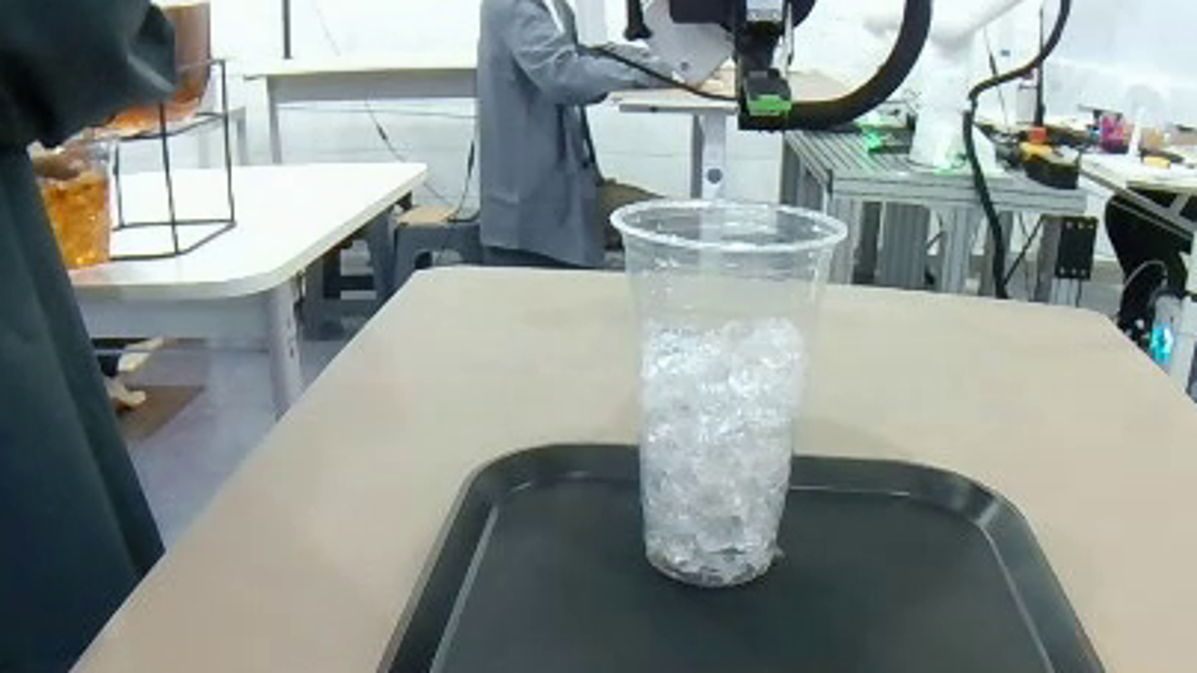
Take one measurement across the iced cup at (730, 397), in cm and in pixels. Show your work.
Physical span ≈ 16.2 cm
Endpoints: (730, 203), (730, 585)
Apparent span = 585 − 203 = 382 px
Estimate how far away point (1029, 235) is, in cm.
237.8
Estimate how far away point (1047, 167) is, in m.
2.272
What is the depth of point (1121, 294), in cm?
269.1
